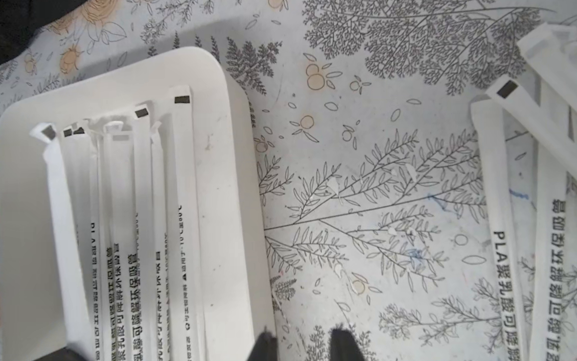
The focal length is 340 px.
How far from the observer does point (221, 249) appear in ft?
0.74

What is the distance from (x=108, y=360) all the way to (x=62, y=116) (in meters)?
0.17

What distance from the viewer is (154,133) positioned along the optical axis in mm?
241

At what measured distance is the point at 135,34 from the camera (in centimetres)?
25.5

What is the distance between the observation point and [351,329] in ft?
0.66

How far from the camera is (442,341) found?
0.605 ft

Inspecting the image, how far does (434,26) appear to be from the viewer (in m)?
0.18

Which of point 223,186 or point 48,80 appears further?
point 48,80

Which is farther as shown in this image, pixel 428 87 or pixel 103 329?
pixel 103 329

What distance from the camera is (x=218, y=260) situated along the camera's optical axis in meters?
0.23

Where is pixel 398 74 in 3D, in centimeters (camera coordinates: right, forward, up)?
(6.5, 19.0, 5.8)

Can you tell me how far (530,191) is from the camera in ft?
0.56

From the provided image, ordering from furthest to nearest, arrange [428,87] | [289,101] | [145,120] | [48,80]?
[48,80], [145,120], [289,101], [428,87]

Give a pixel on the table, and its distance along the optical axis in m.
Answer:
(373, 169), 0.195 m

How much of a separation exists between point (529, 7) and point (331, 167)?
0.13 meters

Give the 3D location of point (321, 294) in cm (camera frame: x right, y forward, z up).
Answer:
(2.0, 20.6, -6.3)

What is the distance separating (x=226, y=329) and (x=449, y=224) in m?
0.15

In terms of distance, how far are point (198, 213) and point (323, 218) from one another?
3.39 inches
